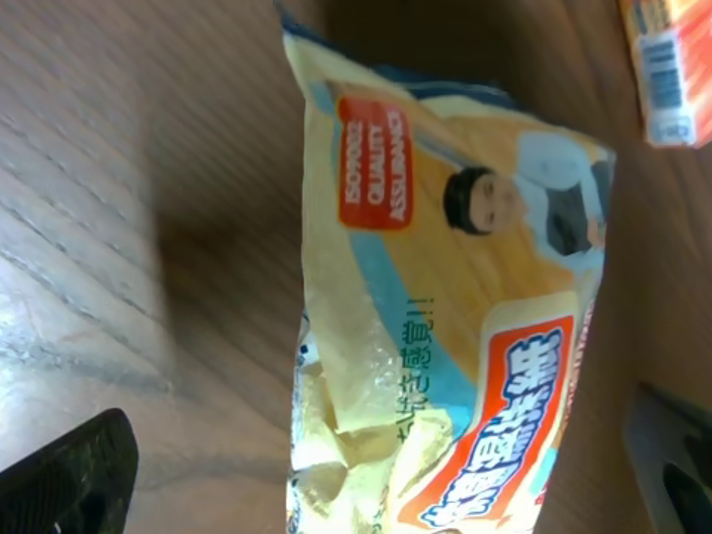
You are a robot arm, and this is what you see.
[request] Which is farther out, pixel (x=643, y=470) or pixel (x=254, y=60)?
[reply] Pixel (x=254, y=60).
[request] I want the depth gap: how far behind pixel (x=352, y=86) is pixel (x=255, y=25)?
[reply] 38 mm.
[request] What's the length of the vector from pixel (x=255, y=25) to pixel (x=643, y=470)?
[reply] 147 mm.
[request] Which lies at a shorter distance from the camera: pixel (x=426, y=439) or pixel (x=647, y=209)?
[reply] Pixel (x=426, y=439).
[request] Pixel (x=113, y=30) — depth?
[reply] 130 mm.
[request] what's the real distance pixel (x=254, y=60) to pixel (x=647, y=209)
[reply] 183 mm.
